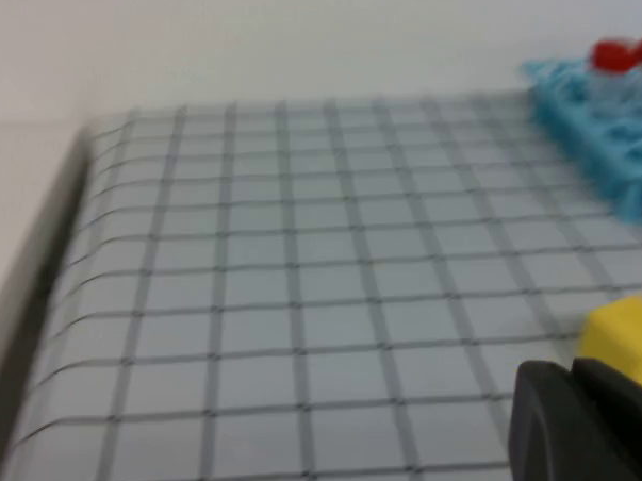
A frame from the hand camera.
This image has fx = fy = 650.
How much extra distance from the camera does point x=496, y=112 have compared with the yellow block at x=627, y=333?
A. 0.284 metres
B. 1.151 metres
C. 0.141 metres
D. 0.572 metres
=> A
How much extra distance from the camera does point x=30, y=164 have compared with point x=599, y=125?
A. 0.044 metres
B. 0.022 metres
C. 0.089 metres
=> C
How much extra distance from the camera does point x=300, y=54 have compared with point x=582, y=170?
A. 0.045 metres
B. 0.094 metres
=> B
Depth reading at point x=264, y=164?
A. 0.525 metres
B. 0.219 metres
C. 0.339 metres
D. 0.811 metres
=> A
